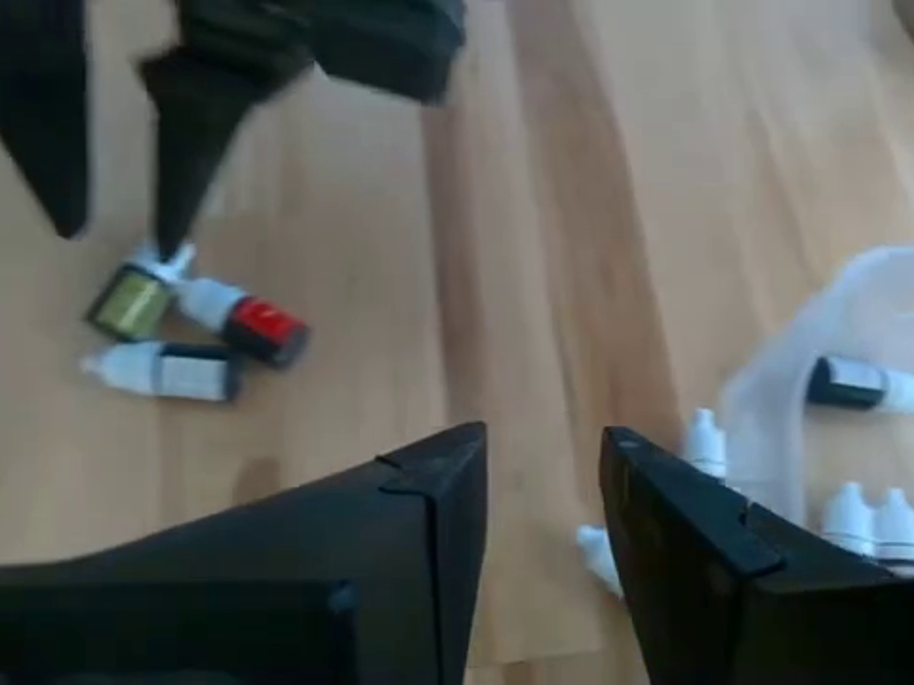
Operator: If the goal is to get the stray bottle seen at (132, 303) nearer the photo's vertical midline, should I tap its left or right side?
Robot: left
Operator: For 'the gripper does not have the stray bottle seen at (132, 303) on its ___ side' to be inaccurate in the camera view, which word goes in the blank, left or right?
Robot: left
